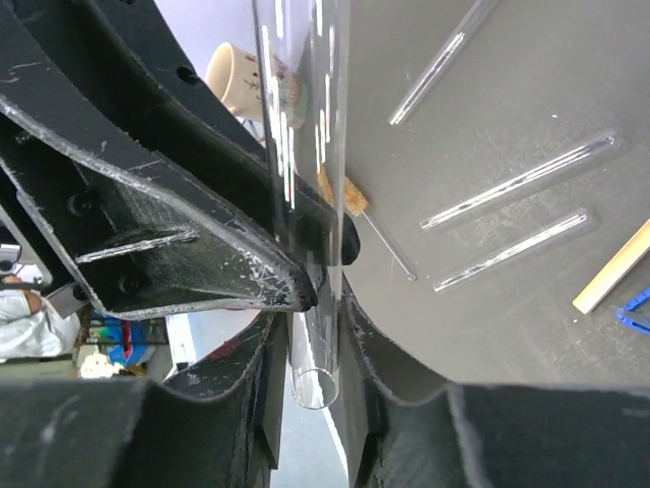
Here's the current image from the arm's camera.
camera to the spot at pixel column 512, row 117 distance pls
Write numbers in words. Thirty-six centimetres.
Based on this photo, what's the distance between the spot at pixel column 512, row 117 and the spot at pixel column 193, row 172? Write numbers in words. Thirty-three centimetres.
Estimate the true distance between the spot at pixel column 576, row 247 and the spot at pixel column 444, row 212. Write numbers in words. Thirteen centimetres.
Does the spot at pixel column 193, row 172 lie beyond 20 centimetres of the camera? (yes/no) No.
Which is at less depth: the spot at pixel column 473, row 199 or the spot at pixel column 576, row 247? The spot at pixel column 576, row 247.
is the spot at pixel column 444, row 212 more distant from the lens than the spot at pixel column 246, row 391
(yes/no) Yes.
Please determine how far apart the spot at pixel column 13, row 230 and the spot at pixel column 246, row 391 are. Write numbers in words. Eleven centimetres.
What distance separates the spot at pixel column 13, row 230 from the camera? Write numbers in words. Thirteen centimetres.
